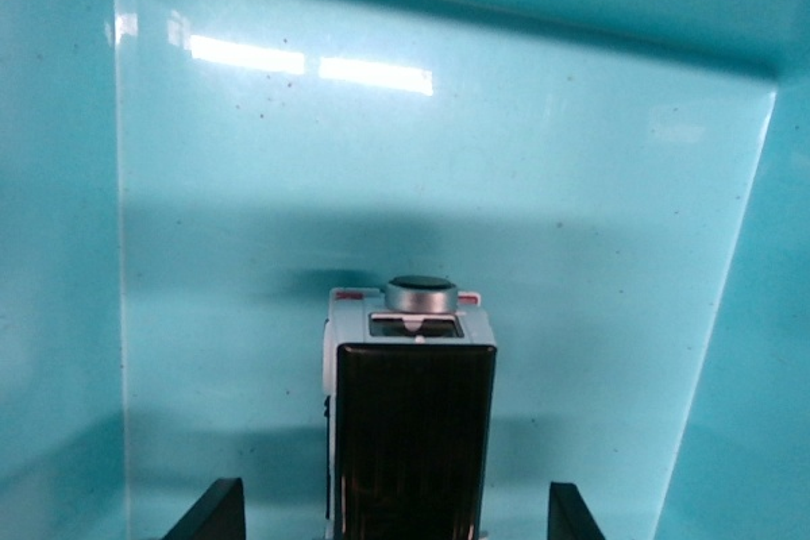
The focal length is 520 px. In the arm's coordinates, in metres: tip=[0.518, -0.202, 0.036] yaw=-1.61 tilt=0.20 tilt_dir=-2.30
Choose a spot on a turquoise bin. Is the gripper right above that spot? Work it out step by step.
Turquoise bin: at (625, 158)
Spot straight below the gripper: (400, 496)
Gap right in the picture ≈ 0.086 m
Gap up in the picture ≈ 0.102 m
Picture right, in the arm's axes = (cos(yaw), sin(yaw)) = (cos(-1.61), sin(-1.61)) = (-0.039, -0.999)
Picture up, in the arm's axes = (-sin(yaw), cos(yaw)) = (0.999, -0.039)
Move = gap right × picture right + gap up × picture up = 0.086 × (-0.039, -0.999) + 0.102 × (0.999, -0.039) = (0.099, -0.090) m
Target = tip + move = (0.518, -0.202) + (0.099, -0.090) = (0.617, -0.292) m
Length of the move = √(0.099² + (-0.090)²) = 0.134 m
Lined up (within 0.02 m)? 0.134 ≥ 0.02, so no
